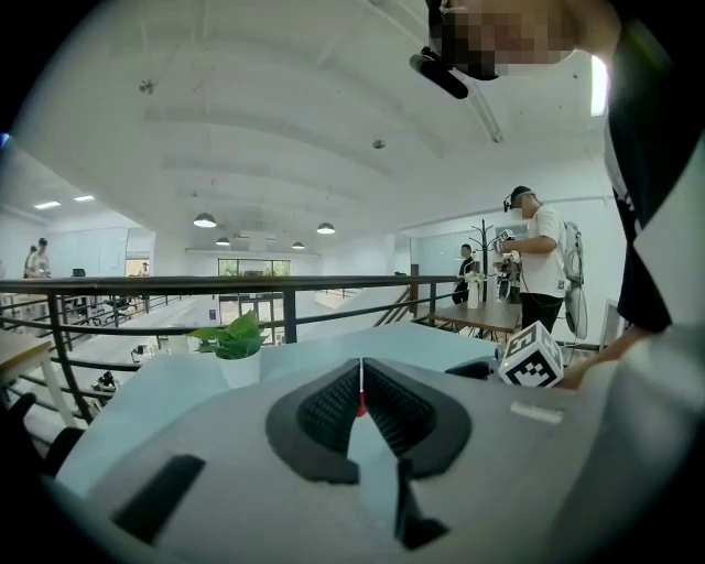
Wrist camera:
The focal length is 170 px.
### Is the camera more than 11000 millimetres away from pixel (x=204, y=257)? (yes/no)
No

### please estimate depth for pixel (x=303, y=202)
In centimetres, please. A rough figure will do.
Somewhere near 514 centimetres.

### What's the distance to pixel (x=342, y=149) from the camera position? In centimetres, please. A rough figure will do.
305 centimetres, roughly.

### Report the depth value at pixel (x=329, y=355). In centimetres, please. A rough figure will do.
The camera is 56 centimetres from pixel (x=329, y=355).

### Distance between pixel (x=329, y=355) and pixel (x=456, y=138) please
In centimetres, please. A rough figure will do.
~401 centimetres

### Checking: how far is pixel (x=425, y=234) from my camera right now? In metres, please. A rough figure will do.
I'd estimate 5.20 metres.

